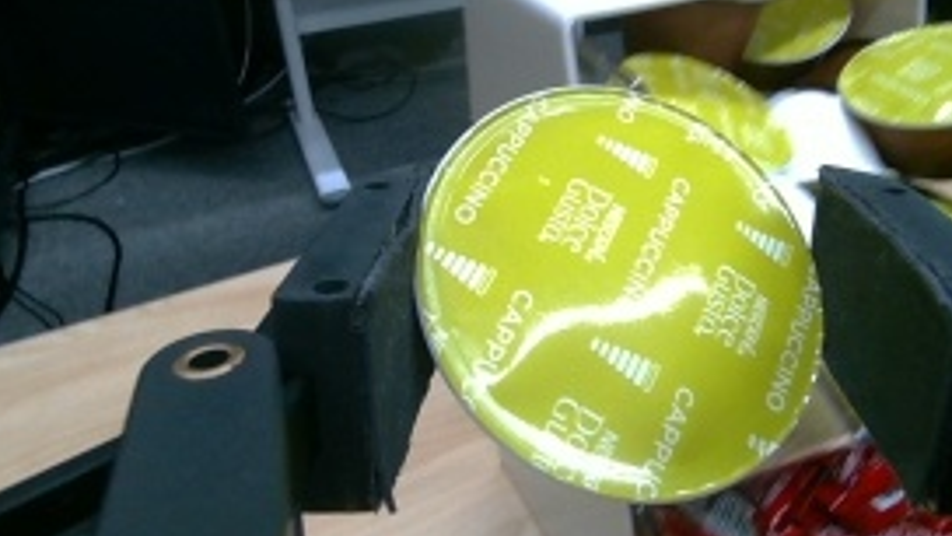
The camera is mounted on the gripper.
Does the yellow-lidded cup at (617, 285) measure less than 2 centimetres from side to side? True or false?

false

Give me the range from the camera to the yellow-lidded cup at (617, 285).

approx. 3.1 inches

